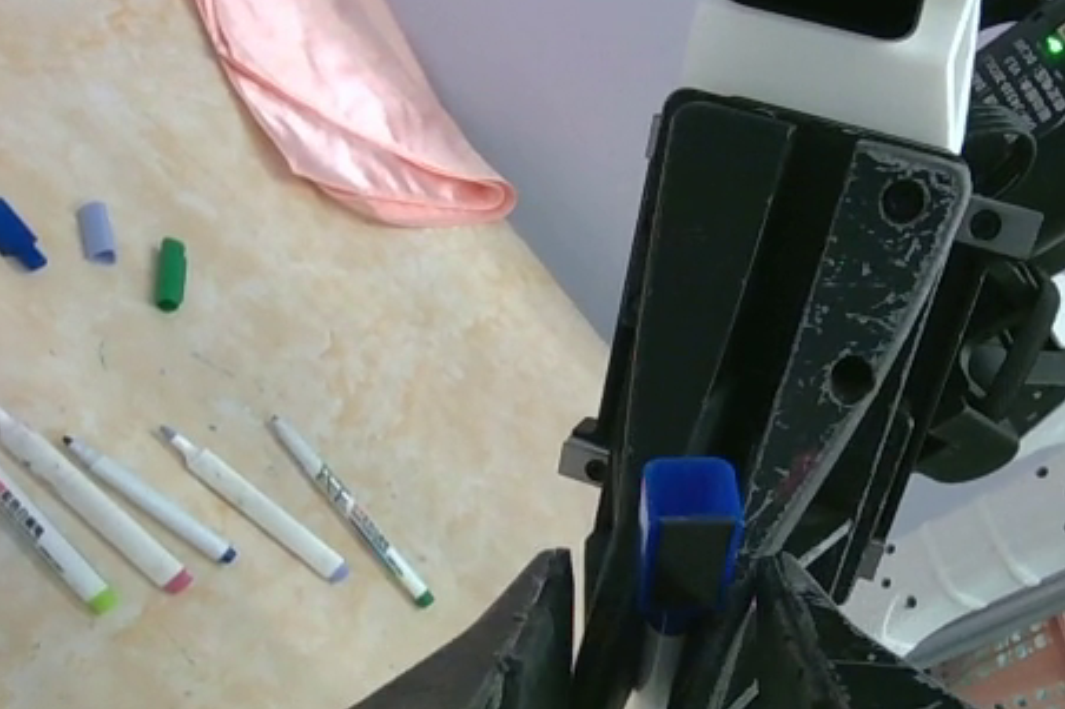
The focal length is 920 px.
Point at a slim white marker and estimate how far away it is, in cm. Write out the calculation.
Location: (208, 467)
Edges: (161, 431), (346, 577)
Size in the image = sqrt((346 - 161)^2 + (577 - 431)^2) = 236 px
Physical size: about 11.1 cm
Distance = focal length * physical size / size in the image = 920 * 11.1 / 236 = 43.3 cm
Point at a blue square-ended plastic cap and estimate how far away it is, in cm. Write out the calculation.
Location: (689, 495)
Edges: (642, 545), (738, 545)
Size in the image = 738 - 642 = 96 px
Physical size: about 1.3 cm
Distance = focal length * physical size / size in the image = 920 * 1.3 / 96 = 12.5 cm
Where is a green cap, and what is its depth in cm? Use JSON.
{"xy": [170, 253], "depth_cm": 47.7}
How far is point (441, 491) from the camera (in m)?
0.57
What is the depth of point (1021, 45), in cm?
23.1
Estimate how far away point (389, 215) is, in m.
0.66
